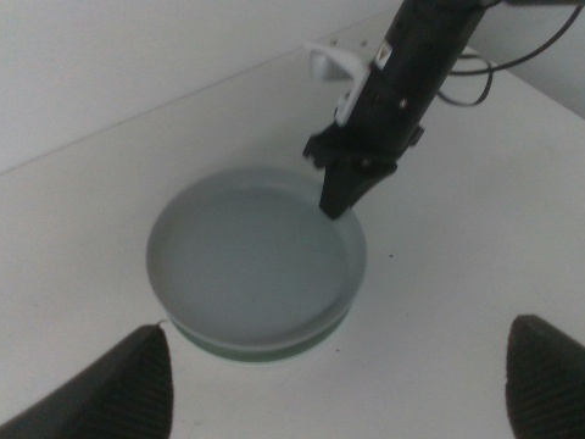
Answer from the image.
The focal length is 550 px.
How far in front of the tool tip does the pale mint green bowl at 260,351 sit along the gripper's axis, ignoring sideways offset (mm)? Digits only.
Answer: 303
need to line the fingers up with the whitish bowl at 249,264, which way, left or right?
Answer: left
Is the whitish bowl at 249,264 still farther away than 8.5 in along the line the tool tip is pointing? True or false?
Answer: True
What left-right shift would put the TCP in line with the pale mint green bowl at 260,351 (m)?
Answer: left by 0.055
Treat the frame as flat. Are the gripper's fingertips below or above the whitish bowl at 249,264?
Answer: Below
